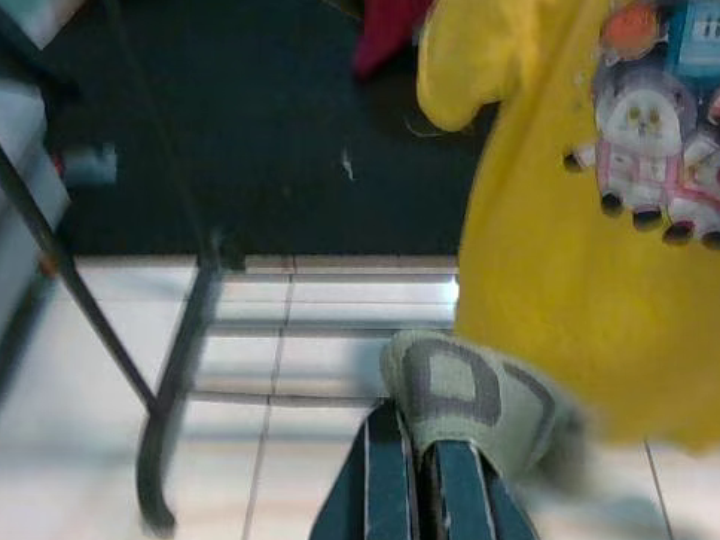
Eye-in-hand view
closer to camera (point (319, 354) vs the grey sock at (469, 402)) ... grey sock at (469, 402)
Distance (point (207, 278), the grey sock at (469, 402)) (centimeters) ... 88.6
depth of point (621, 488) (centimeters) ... 82.2
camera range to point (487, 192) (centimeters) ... 54.5
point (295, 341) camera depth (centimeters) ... 102.4
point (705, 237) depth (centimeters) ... 46.5
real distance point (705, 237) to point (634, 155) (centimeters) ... 8.8
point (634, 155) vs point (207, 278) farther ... point (207, 278)
